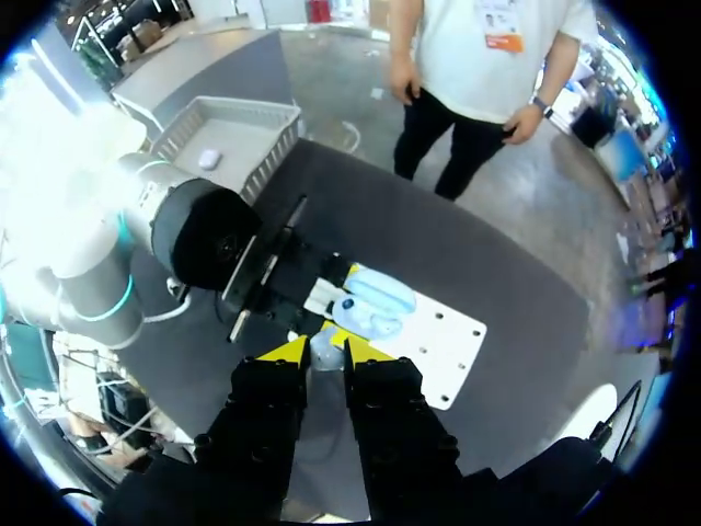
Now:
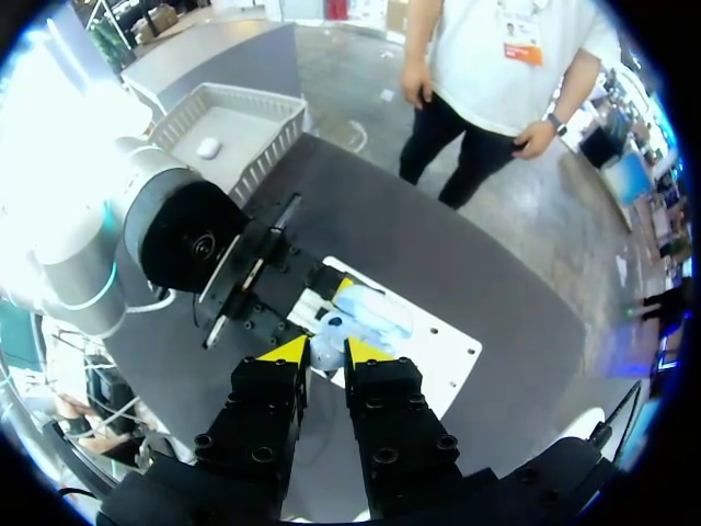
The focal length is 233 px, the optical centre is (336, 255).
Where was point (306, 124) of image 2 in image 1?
[300, 129]
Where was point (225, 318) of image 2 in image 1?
[246, 312]
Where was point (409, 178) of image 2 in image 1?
[404, 173]
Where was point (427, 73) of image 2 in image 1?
[414, 70]
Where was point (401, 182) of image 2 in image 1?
[397, 178]
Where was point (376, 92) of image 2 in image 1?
[365, 91]
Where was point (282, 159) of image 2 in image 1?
[281, 165]
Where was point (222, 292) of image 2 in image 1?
[243, 287]
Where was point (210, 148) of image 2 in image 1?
[211, 159]
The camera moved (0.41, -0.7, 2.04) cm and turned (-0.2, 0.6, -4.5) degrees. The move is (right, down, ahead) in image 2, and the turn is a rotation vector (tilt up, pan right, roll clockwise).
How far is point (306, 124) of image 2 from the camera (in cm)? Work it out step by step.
In image 1: (300, 129)
Lens distortion: too large to triangulate
Depth: about 131.6 cm
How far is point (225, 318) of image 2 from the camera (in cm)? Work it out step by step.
In image 1: (246, 312)
Lens distortion: too large to triangulate
Depth: about 14.6 cm
